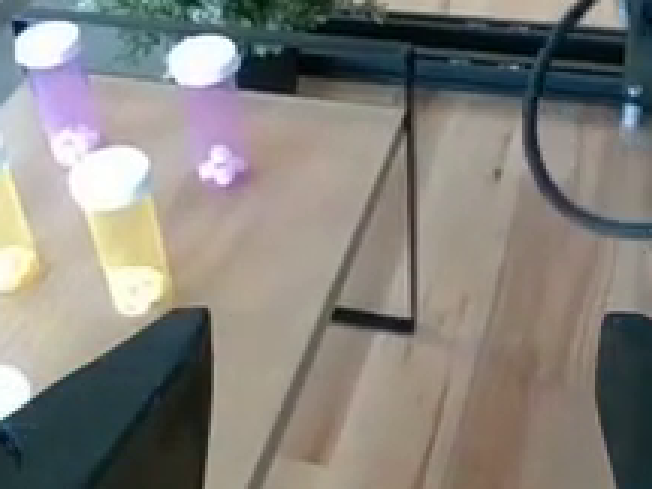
What's the depth to pixel (451, 40)? (in centimeters) Return JSON.

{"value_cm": 73.0}

Estimate the distance from the camera to pixel (49, 37). (in centimeters) Return JSON.

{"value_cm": 39.8}

How far is pixel (64, 197) to pixel (89, 348)? (in centimeters) Return JSON.

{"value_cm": 9.1}

Any idea how far pixel (276, 315) is from pixel (19, 230)? (in centimeters) Return JSON.

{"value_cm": 10.3}

